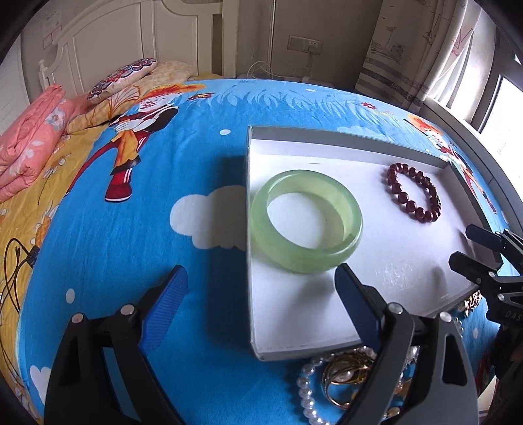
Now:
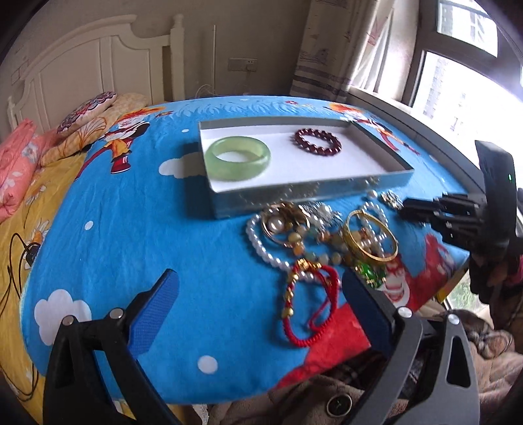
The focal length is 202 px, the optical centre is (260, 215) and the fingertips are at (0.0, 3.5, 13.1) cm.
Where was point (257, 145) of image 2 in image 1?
[343, 198]
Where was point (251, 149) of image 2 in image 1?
[329, 196]
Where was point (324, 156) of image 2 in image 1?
[422, 222]
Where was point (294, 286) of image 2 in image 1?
out of view
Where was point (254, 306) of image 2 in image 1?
out of view
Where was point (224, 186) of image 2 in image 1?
[276, 287]
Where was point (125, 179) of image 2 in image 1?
[120, 220]
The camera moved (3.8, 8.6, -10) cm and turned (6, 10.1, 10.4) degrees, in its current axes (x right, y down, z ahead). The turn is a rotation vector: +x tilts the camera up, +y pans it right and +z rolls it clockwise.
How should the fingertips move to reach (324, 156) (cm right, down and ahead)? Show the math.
Match in image 1: (422, 222)
Lens distortion: noticeable, but triangulation still works here
Without the rotation = (422, 222) rotated by (-6, -10.1, -10.4) degrees = (371, 218)
Shift in y = 218 − 156 = 62 px
Pixels from centre = 218 − 215 = 3 px
Depth = (focal length × move down − pixels from centre × move ahead) / shift = (202 × 8.6 − 3 × (-10)) / 62 = (1737.2 − (-30)) / 62 = 1767.2 / 62 = 28.5 cm
Right of the camera ≈ 9.6 cm
Down from the camera ≈ -8.9 cm
From the fingertips = (right, down, depth) − fingertips = (9.6, -8.9, 28.5) − (0.0, 3.5, 13.1) = (9.6, -12.4, 15.4) cm
Between the fingers? no
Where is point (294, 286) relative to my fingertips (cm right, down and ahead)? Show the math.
Match in image 1: out of view, so can't triangulate
Depth by eye ≈ 13.6 cm
Right of the camera ≈ 2.4 cm
Down from the camera ≈ 5.1 cm
From the fingertips = (right, down, depth) − fingertips = (2.4, 5.1, 13.6) − (0.0, 3.5, 13.1) = (2.4, 1.6, 0.5) cm
Between the fingers? maybe
